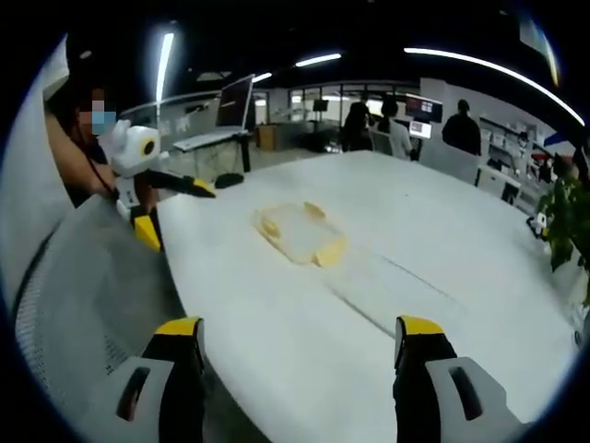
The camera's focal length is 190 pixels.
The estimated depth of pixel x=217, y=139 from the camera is 62 cm.
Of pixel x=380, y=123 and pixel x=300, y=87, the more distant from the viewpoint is pixel x=300, y=87.
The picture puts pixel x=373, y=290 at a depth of 24 cm.
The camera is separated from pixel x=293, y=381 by 14 cm.
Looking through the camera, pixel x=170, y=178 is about 26 cm away.
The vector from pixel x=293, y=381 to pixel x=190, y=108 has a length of 613 cm.
